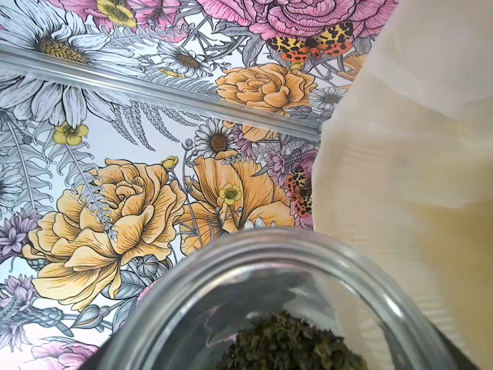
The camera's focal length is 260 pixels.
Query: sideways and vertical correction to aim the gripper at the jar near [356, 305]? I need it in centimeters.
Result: right by 2.4 cm / up by 1.6 cm
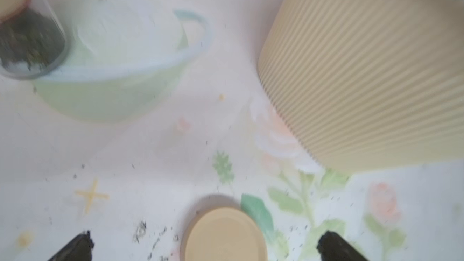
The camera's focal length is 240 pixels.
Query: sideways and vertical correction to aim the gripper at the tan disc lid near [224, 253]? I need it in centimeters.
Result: right by 1.5 cm / down by 12.8 cm
